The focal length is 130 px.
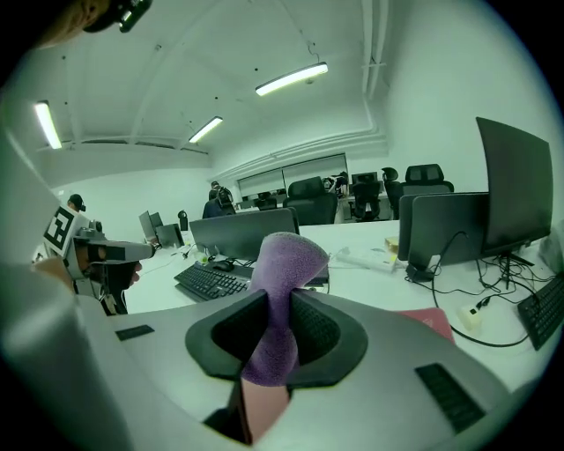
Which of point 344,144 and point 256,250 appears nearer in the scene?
point 256,250

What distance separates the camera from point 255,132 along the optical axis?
329.7 centimetres

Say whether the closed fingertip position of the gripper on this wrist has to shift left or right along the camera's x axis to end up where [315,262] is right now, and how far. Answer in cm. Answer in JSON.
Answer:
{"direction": "right", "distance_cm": 3.7}

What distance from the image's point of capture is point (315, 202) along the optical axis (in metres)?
1.131

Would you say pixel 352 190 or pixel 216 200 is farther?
pixel 352 190

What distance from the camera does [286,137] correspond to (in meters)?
2.991

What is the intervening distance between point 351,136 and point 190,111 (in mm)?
3599

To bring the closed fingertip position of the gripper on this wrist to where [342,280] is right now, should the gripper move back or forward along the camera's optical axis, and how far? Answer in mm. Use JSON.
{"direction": "forward", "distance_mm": 304}

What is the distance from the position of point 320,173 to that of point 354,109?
1.712 m

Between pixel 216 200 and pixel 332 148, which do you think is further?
pixel 332 148

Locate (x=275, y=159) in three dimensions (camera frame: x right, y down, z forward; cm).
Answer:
(-13.1, -171.5, 341.8)

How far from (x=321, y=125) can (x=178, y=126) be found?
3592 mm

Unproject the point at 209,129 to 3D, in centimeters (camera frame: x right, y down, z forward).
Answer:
(-157.3, -207.0, 240.4)

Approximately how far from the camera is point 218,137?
3639 millimetres

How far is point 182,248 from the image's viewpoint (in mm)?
940

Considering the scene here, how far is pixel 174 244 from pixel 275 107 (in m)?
3.560

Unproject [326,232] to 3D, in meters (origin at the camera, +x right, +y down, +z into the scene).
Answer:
(0.321, 0.063, 0.894)

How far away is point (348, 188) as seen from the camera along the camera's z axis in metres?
2.672

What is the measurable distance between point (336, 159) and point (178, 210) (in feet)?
14.732

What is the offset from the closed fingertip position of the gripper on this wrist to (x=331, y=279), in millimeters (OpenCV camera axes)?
(188, 146, 324)

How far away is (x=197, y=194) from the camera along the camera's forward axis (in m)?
3.863

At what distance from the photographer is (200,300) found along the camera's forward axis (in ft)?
1.268

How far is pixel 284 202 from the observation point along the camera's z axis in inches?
51.67

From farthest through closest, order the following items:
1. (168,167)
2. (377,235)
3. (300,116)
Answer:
(168,167) → (300,116) → (377,235)

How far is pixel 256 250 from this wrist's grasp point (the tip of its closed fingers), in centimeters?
52.6

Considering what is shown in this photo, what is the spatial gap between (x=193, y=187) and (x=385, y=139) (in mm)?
5390

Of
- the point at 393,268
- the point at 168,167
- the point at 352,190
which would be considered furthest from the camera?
the point at 168,167
